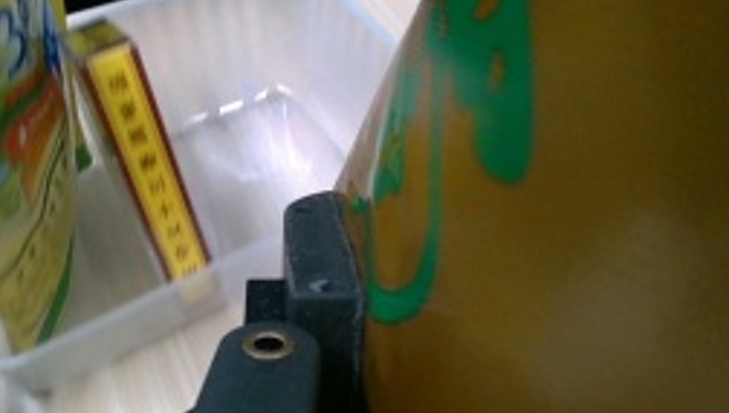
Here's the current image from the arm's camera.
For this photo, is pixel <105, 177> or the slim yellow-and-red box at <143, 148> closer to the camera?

the slim yellow-and-red box at <143, 148>

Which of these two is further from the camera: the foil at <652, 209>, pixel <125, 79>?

Pixel <125, 79> sits farther back.

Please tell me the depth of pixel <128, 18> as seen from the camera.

Estimated at 0.317m.

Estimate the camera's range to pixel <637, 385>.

0.046m.

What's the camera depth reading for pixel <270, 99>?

0.403m from the camera.

